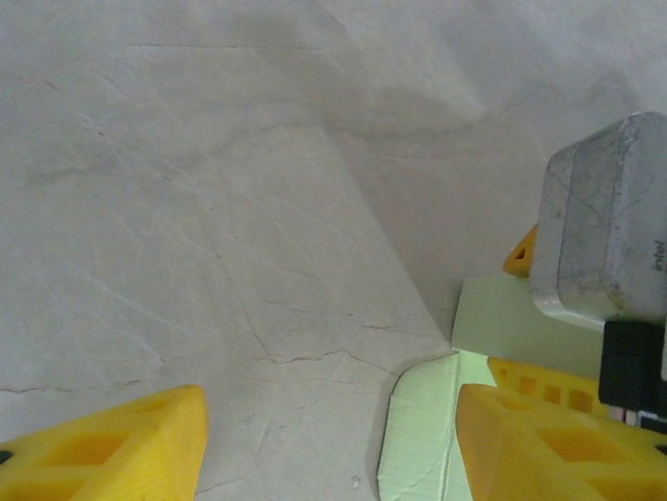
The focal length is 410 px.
In camera coordinates, the spot at (586, 241) has a depth of 8.0 cm.
Looking through the camera, the paper box located at (417, 445) is about 20.6 cm away.
The spot at (83, 146) sits 17.2 cm from the camera.
The distance between the camera and the spot at (48, 290) comes out to 15.8 cm.
The spot at (438, 323) is at a depth of 22.4 cm.
The camera is separated from the spot at (80, 30) by 18.0 cm.
The range from the camera to the spot at (514, 32) is 29.8 cm.
